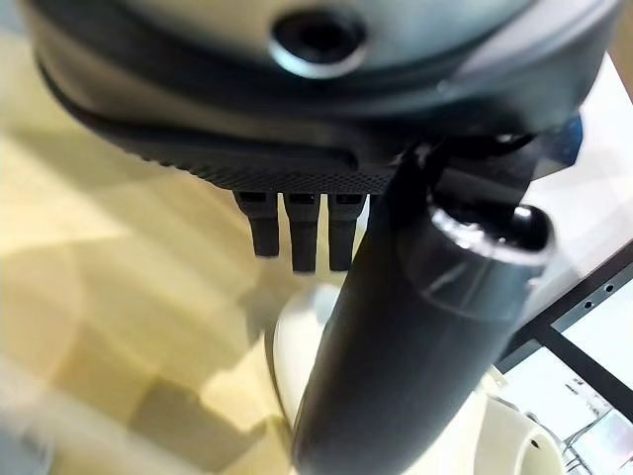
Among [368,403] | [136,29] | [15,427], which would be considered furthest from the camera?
[15,427]

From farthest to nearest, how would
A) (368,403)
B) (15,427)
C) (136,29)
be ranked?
(15,427)
(368,403)
(136,29)

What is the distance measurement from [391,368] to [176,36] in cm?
6.6

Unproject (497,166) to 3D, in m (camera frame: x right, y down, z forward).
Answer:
(0.031, -0.015, 0.055)

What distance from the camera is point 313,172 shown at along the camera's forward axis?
7.1 centimetres

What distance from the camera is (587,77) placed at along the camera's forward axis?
0.047 metres

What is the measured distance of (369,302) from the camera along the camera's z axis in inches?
2.41

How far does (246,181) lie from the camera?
79 millimetres

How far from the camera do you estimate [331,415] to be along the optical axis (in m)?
0.073

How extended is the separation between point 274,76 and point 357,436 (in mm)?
77

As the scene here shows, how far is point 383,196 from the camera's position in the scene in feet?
0.208

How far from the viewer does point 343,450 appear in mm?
75

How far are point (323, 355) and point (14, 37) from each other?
0.300 m

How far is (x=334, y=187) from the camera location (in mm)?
84

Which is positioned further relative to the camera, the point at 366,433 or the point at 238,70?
the point at 366,433

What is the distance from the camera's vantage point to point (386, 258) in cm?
5.7

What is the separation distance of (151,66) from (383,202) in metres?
0.045

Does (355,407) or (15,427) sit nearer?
(355,407)

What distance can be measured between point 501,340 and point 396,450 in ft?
0.124

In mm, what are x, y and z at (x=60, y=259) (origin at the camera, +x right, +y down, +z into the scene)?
(-121, 5, 134)

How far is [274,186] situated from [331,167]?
23 mm

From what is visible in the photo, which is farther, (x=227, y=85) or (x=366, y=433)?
(x=366, y=433)

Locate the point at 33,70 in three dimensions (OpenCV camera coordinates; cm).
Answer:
(-19.3, -11.5, 19.0)
